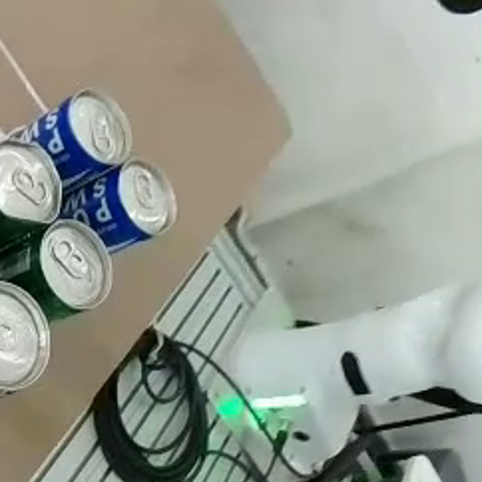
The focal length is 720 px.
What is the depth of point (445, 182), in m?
1.751
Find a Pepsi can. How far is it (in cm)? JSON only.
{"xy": [124, 206], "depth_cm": 43.5}
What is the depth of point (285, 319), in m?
1.044
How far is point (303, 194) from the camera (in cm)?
199.5
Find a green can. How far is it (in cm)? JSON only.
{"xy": [8, 188], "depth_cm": 37.3}
